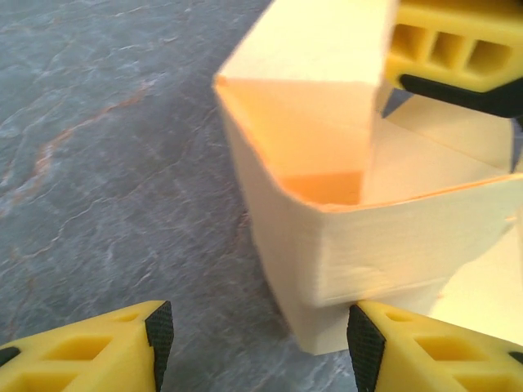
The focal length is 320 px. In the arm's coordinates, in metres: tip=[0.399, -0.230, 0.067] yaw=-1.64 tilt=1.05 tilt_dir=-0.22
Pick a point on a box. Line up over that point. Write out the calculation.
Box: pixel (343, 237)
Going straight down, the gripper lands at: (233, 343)
Gap right in the image ≈ 0.009 m
Gap up in the image ≈ 0.008 m
Image right, in the arm's axes = (cos(yaw), sin(yaw)) = (cos(-1.64), sin(-1.64)) = (-0.069, -0.998)
Image up, in the arm's axes = (-sin(yaw), cos(yaw)) = (0.998, -0.069)
Move = gap right * image right + gap up * image up = 0.009 * (-0.069, -0.998) + 0.008 * (0.998, -0.069) = (0.007, -0.010) m
Target = tip + move = (0.399, -0.230) + (0.007, -0.010) = (0.406, -0.240) m
Length of the move = sqrt(0.007^2 + (-0.010)^2) = 0.012 m
Lined up before moving (within 0.02 m)? 0.012 < 0.02, so yes
